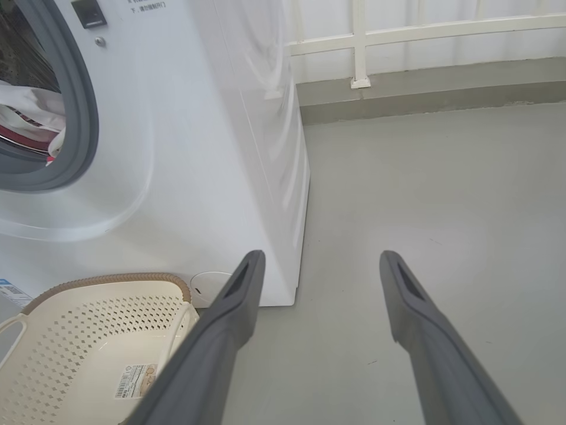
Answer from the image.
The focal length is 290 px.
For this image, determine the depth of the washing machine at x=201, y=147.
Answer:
Estimated at 11 in.
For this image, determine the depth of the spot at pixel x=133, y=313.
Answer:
Estimated at 19 in.
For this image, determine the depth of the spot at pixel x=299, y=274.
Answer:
Estimated at 20 in.
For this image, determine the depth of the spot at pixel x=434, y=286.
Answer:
Estimated at 18 in.
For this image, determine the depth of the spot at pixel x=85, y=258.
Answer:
Estimated at 17 in.
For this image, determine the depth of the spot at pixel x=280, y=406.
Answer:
Estimated at 15 in.
